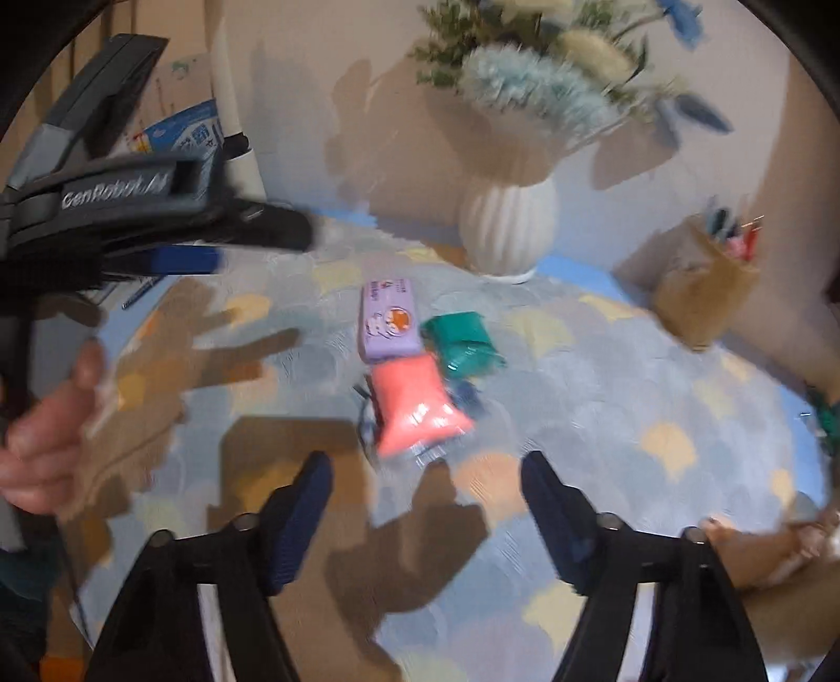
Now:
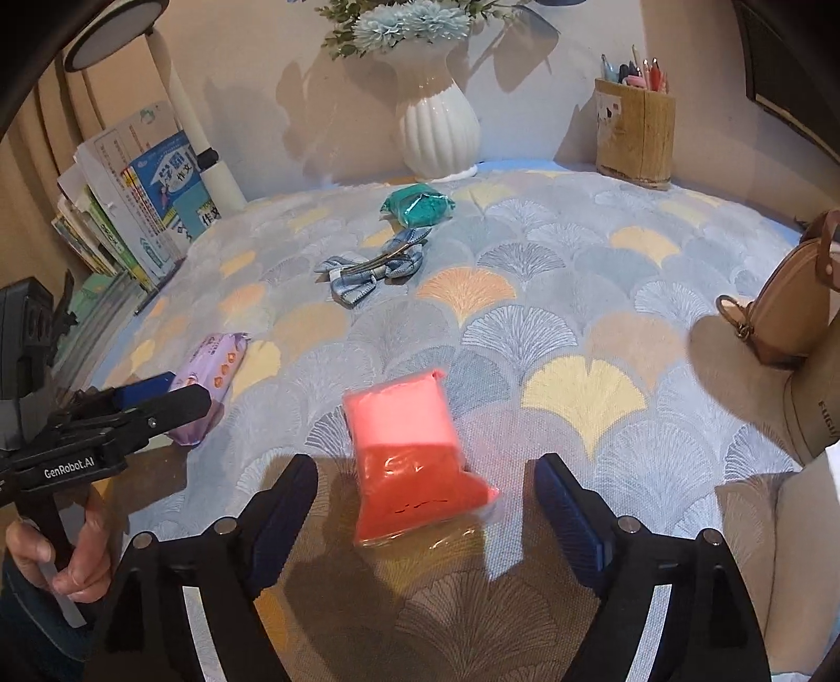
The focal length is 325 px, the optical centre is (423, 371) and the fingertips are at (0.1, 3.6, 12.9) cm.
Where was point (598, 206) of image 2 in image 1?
[644, 383]
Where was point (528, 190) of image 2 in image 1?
[584, 338]
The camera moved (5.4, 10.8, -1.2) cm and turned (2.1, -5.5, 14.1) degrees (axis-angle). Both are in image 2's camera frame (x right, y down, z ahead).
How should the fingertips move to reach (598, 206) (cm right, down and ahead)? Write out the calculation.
In image 1: (644, 383)
Lens distortion: too large to triangulate
Estimated depth ~ 21.8 cm
Right of the camera ~ 14.7 cm
Down from the camera ~ -13.9 cm
Offset = (right, down, depth) - fingertips = (14.7, -13.9, 21.8) - (0.1, 3.6, 12.9) = (14.6, -17.5, 8.9) cm
Would the fingertips close on that exact spot? no
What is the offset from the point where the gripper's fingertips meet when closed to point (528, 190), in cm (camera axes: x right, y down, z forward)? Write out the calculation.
In image 1: (584, 338)
Lens distortion: too large to triangulate
Estimated depth ~ 24.8 cm
Right of the camera ~ 9.5 cm
Down from the camera ~ -16.3 cm
Offset = (right, down, depth) - fingertips = (9.5, -16.3, 24.8) - (0.1, 3.6, 12.9) = (9.4, -19.9, 11.9) cm
Would the fingertips close on that exact spot? no
